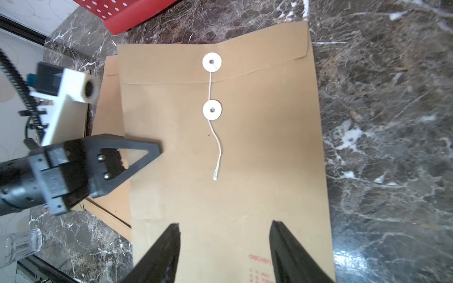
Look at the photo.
How far in front of the end effector tip, along its axis, is the white disc at (211, 59)?
[a] 14.6 inches [b] 7.2 inches
Answer: b
What is the two-direction offset between the gripper axis and the white disc at (211, 59)?
[a] left: 0.9 inches; up: 3.3 inches [b] right: 0.9 inches; up: 3.3 inches [c] left: 0.9 inches; down: 3.3 inches [d] right: 0.9 inches; down: 3.3 inches
Answer: a
